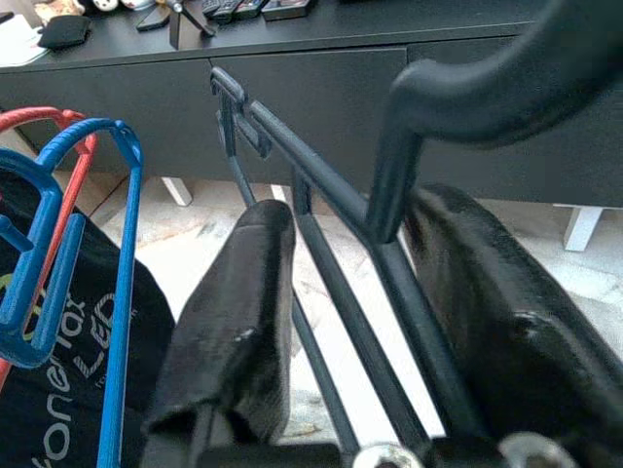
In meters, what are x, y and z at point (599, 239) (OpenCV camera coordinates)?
(0.683, 0.040, 0.905)

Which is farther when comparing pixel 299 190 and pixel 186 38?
pixel 186 38

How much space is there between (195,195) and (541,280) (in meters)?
1.371

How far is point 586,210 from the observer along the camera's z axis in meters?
0.817

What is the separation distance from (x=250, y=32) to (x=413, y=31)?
328 mm

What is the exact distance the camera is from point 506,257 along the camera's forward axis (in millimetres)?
64

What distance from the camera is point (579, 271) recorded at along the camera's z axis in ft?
2.860

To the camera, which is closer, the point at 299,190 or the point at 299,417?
the point at 299,190

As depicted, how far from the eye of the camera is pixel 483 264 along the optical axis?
0.064 meters

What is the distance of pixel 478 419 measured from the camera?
6.3cm

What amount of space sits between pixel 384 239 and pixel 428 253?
1.0 centimetres

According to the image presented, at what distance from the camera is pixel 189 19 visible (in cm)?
81.0

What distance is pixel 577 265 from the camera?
2.889 ft

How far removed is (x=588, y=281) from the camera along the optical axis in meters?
0.854

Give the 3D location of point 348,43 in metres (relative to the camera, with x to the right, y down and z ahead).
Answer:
(0.067, -0.298, 0.653)

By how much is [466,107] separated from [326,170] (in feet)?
0.146

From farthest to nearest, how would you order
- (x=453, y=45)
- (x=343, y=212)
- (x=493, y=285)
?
(x=453, y=45) > (x=343, y=212) > (x=493, y=285)

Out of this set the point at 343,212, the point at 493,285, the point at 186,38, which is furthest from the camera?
the point at 186,38

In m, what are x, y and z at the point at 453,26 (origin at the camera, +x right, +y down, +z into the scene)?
(0.217, -0.291, 0.581)

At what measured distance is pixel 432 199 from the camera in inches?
3.30

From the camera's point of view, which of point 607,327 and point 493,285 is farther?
point 607,327

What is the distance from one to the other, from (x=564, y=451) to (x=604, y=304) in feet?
3.181
